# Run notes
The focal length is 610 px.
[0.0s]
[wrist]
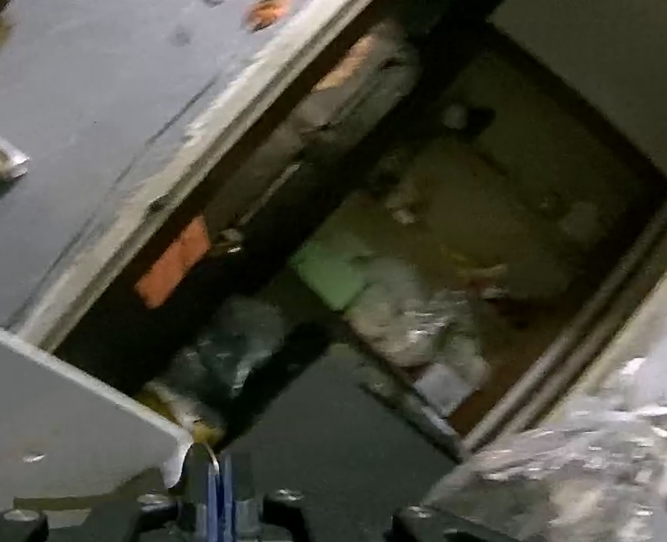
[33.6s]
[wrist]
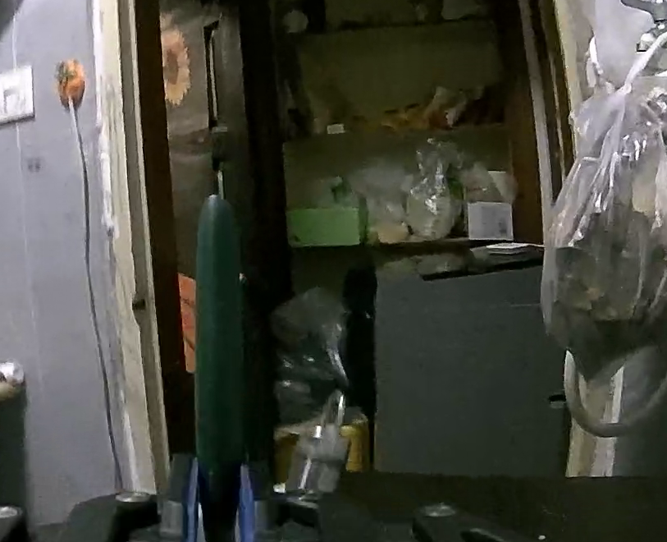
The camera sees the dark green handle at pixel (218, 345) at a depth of 12 centimeters.
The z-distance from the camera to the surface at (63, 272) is 92 centimeters.
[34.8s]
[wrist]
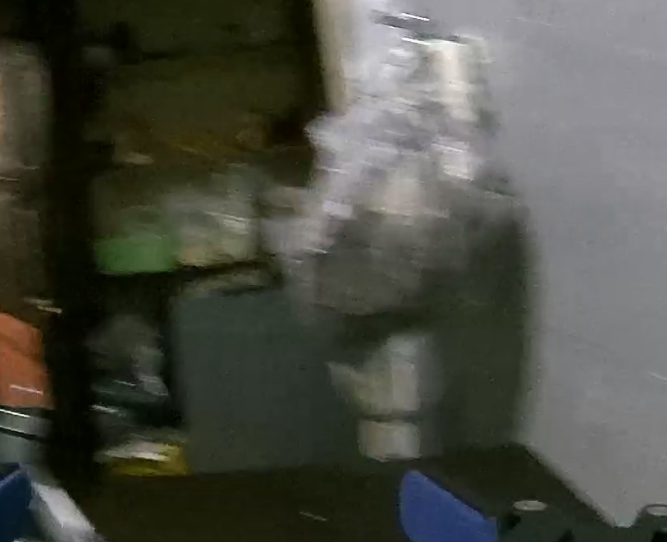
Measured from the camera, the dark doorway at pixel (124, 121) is 201 centimeters away.
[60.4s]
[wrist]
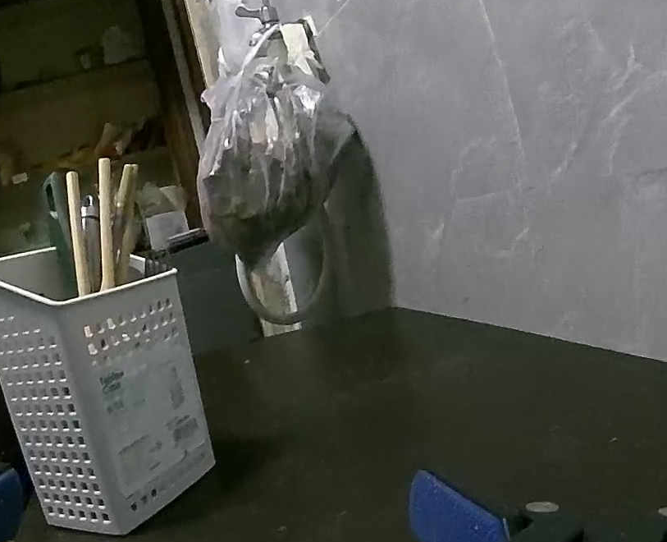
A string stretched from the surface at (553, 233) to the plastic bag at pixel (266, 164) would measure 39 centimeters.
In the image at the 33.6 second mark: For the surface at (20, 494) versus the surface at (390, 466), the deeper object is the surface at (390, 466).
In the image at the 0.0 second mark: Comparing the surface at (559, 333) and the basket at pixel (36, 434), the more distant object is the surface at (559, 333).
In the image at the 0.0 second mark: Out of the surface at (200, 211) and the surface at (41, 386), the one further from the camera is the surface at (200, 211).
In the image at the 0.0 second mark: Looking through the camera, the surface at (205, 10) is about 96 centimeters away.
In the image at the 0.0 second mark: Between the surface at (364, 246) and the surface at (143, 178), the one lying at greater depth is the surface at (364, 246).
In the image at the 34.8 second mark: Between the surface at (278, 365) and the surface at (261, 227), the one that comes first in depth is the surface at (278, 365).
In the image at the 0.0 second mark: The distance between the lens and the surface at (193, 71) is 95 centimeters.
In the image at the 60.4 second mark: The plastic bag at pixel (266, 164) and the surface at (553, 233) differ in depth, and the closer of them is the surface at (553, 233).
